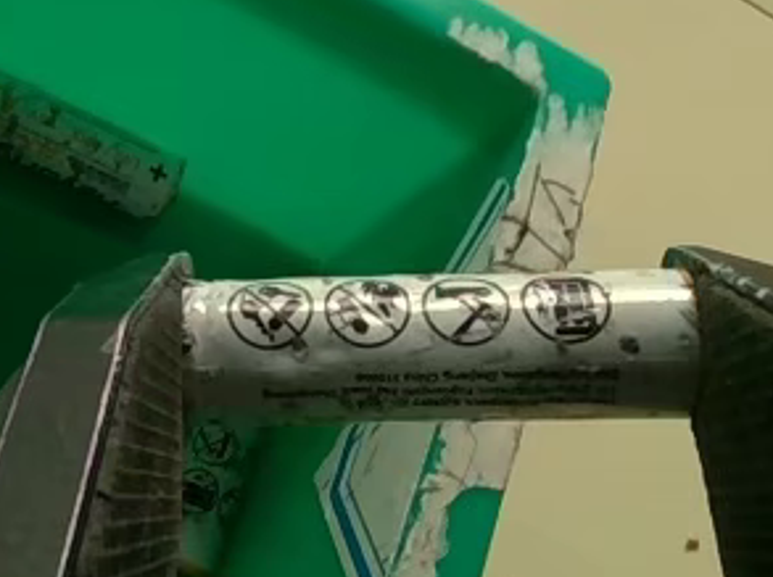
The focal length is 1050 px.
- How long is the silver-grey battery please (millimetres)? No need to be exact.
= 46
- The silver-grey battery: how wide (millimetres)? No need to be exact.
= 13
